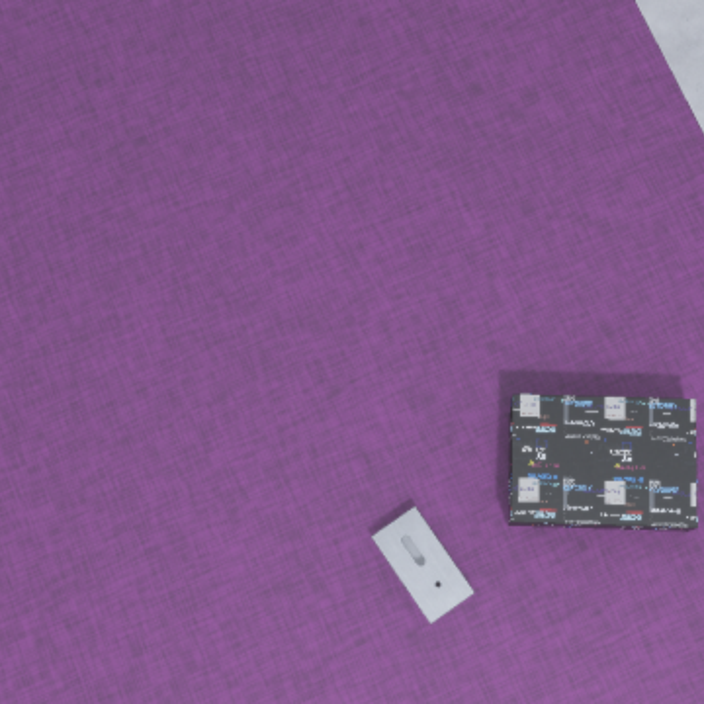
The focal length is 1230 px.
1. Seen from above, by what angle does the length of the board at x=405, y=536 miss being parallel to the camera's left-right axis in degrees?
56
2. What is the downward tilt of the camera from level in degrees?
77
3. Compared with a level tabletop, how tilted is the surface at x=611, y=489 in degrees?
0
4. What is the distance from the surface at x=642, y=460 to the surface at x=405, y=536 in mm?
198
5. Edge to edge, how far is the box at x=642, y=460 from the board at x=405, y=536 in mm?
53
